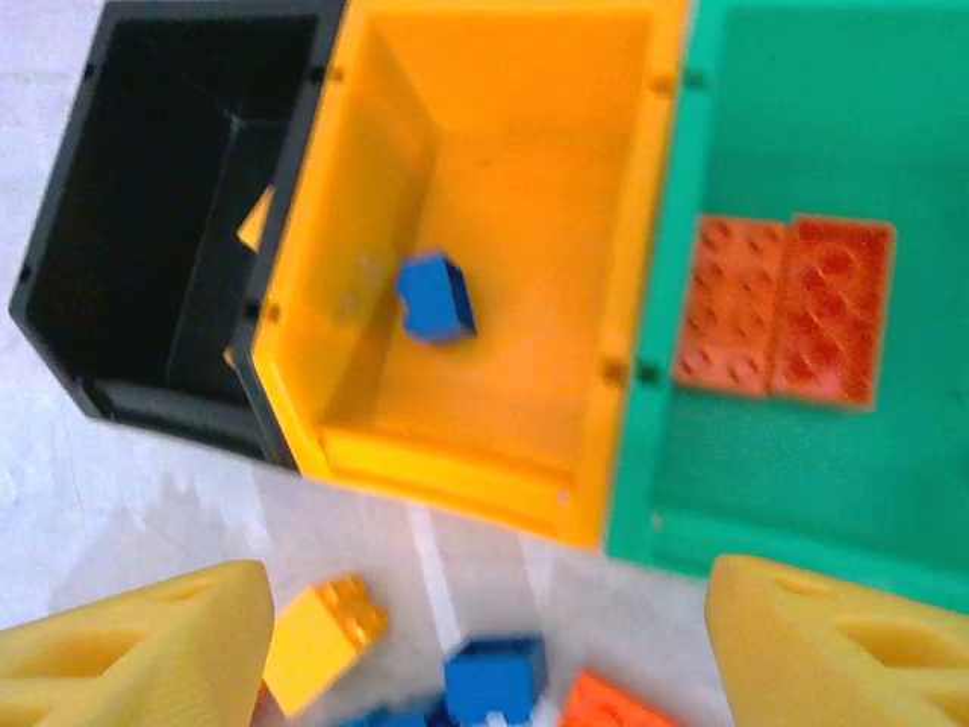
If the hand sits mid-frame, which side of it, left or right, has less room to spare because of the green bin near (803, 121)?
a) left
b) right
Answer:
b
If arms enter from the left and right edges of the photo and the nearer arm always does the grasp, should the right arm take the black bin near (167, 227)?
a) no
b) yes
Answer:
a
